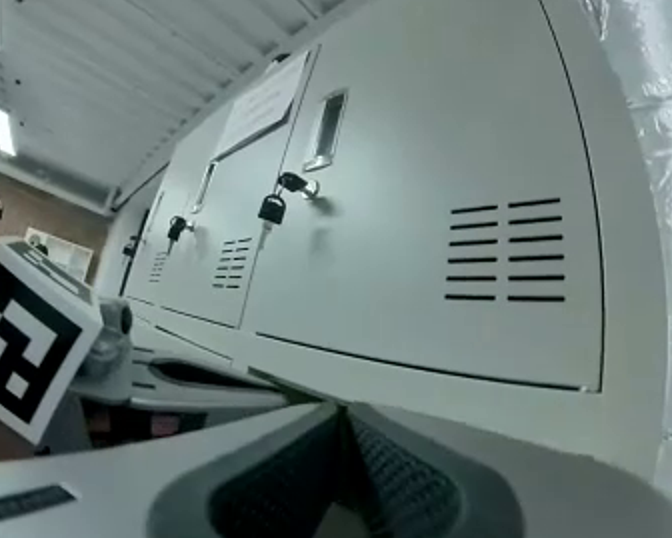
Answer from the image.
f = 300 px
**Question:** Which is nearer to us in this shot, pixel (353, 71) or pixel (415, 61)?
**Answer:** pixel (415, 61)

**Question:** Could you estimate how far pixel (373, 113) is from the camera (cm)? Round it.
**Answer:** 26

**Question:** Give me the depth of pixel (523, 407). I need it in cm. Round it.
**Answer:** 13

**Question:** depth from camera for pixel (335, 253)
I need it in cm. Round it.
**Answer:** 24

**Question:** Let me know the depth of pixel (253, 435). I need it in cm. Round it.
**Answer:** 8

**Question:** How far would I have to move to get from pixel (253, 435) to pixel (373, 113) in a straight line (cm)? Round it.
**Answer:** 27

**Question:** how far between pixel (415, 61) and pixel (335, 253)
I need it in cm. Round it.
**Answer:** 20

